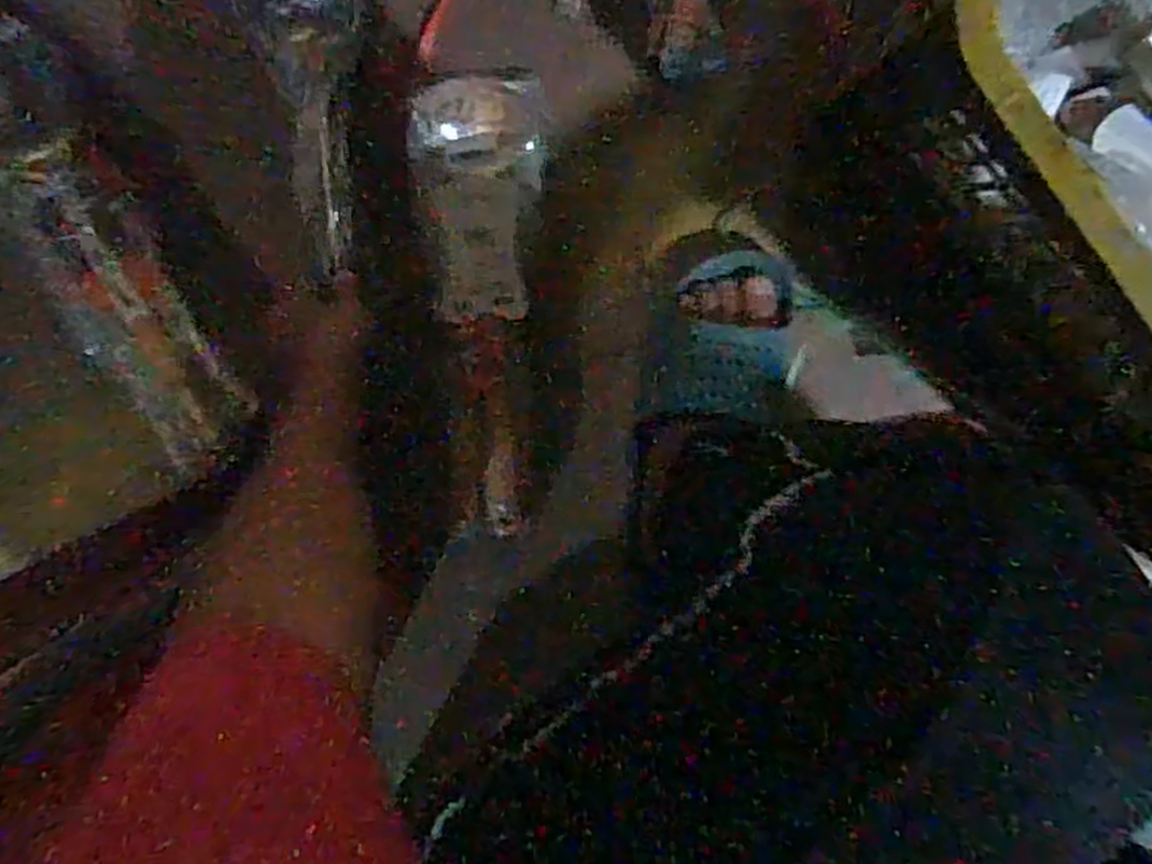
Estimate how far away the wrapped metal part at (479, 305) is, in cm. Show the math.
Edges: (450, 75), (514, 535)
Physical size ≈ 37.1 cm
Size in the image = sqrt((514 - 450)^2 + (535 - 75)^2) = 464 px
Focal length ≈ 840 px
Depth = focal length * physical size / size in the image = 840 * 37.1 / 464 = 67.2 cm
